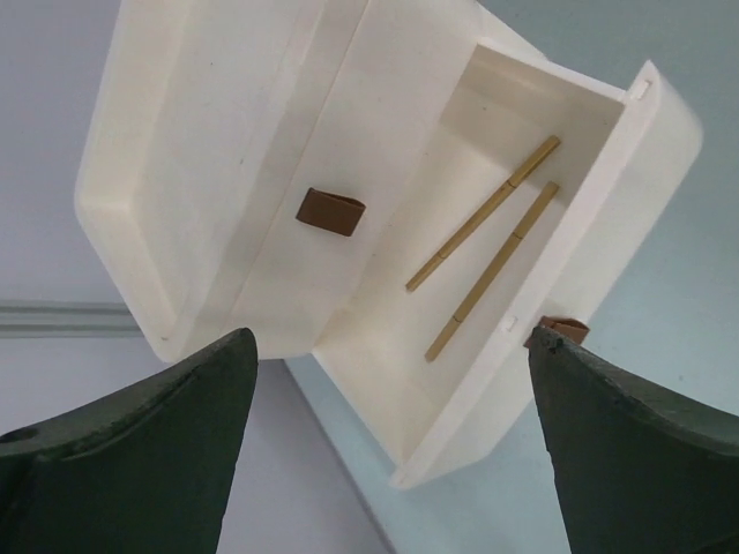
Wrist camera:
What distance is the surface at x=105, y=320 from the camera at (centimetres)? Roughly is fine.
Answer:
Roughly 64 centimetres
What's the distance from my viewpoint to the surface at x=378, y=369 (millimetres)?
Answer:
Roughly 379 millimetres
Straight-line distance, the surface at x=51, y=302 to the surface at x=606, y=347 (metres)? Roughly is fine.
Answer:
Roughly 0.61 metres
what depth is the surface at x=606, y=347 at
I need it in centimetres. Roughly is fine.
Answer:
Roughly 35 centimetres
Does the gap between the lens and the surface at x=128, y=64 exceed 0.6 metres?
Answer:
No
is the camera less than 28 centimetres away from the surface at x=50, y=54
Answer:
No
